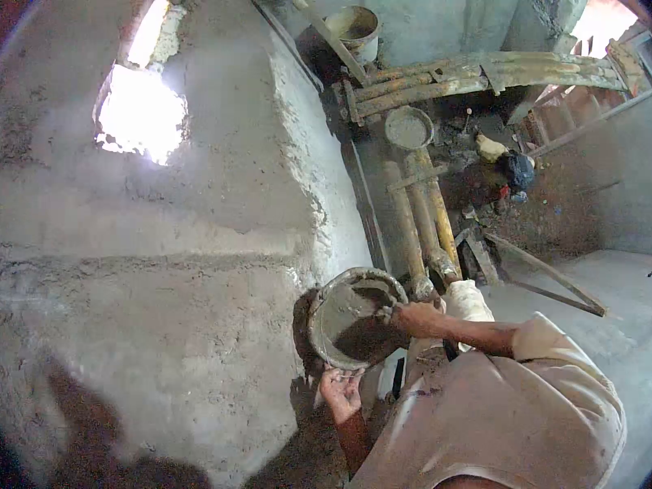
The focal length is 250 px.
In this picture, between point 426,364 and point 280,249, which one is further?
point 280,249

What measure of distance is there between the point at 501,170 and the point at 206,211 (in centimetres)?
304.7

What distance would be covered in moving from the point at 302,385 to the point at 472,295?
591 millimetres

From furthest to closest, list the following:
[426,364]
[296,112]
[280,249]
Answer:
1. [296,112]
2. [280,249]
3. [426,364]

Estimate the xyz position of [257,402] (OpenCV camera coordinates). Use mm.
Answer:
(-138, 307, 406)

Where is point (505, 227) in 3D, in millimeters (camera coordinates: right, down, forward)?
(2009, -201, 2289)

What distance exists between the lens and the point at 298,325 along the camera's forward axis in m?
0.64

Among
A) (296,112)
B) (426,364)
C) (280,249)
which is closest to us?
(426,364)

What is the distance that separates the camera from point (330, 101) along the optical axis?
1480 mm

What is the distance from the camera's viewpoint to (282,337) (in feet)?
1.85

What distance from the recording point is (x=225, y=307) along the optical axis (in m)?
0.42

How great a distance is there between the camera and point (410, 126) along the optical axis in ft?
3.97

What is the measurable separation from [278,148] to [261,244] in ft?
1.26

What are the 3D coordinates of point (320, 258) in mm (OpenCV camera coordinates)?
(-18, 47, 883)

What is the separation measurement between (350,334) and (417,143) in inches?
41.64

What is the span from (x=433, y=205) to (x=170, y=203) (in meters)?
1.30

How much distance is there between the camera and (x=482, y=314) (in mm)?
579

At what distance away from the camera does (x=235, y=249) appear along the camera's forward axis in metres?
0.47

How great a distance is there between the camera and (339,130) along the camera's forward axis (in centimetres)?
157.8

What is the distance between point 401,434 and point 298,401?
353mm

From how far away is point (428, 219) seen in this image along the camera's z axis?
51.73 inches
